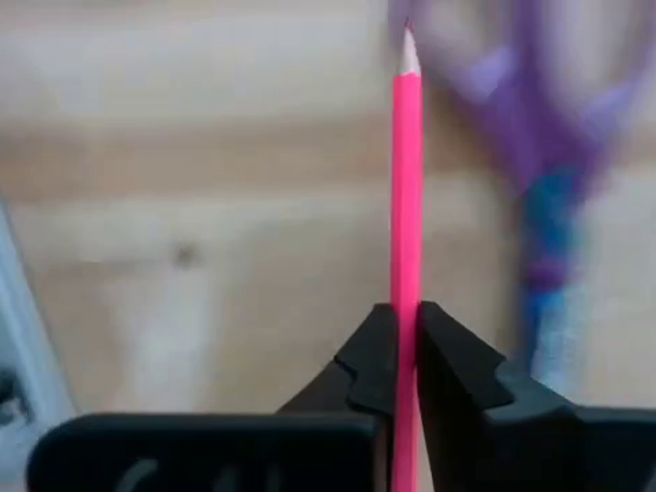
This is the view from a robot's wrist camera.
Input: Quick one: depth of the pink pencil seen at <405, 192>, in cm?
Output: 9.8
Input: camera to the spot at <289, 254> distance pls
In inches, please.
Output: 5.8
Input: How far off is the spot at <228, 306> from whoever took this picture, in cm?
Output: 14.7
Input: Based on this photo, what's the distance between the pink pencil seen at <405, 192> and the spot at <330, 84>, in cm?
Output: 6.6
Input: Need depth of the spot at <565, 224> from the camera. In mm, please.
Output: 133
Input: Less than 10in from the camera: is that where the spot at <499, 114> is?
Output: Yes.
